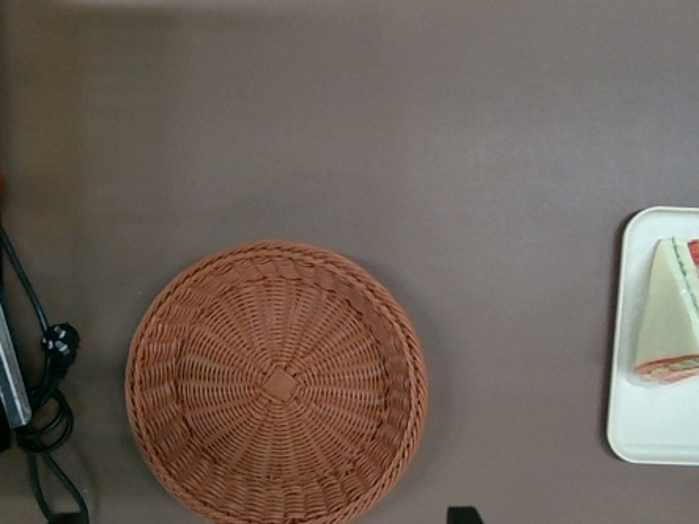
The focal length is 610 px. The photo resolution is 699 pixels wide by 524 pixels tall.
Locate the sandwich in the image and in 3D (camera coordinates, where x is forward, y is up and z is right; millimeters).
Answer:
[687, 317], at (578, -53, 324)

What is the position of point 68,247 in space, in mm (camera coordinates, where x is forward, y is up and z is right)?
(641, 14, -294)

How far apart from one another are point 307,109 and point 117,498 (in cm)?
46.3

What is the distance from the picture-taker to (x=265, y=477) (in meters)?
0.626

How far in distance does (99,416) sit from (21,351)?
10.8cm

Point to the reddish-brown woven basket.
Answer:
(276, 387)

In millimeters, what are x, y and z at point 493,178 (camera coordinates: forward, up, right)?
(625, 84, 146)

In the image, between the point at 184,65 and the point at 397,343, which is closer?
the point at 397,343

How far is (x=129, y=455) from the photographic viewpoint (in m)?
0.647

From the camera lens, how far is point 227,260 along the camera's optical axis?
0.586 metres

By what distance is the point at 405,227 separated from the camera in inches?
24.78

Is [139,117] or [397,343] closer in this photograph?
[397,343]

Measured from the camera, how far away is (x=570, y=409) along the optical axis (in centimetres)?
63.0

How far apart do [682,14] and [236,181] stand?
1.545 feet

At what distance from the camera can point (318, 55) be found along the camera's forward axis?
0.627 m

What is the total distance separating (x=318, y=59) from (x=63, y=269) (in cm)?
34.3

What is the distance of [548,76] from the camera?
620mm

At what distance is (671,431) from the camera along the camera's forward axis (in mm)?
625
